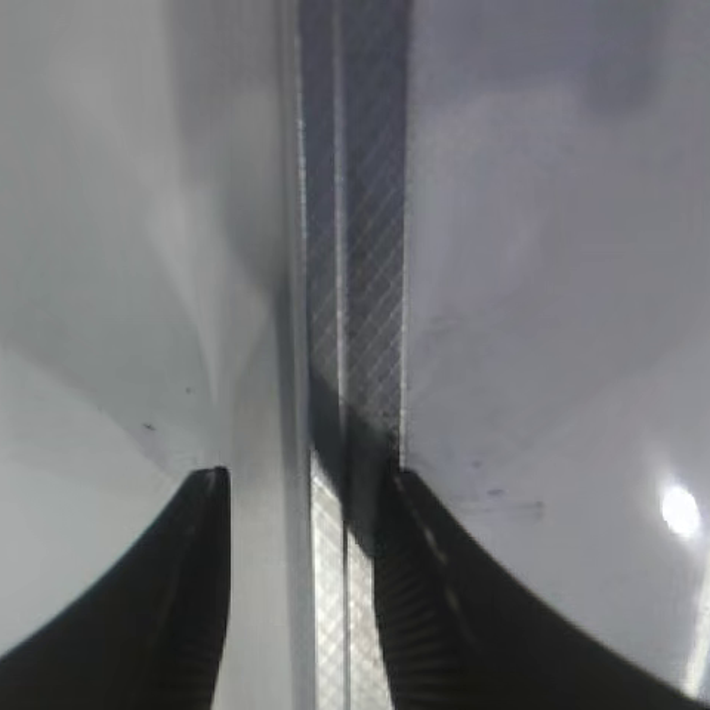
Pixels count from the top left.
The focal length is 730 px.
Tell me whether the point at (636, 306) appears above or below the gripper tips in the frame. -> above
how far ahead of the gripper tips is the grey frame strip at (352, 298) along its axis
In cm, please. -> 1.2 cm
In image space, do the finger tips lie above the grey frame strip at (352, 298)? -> no
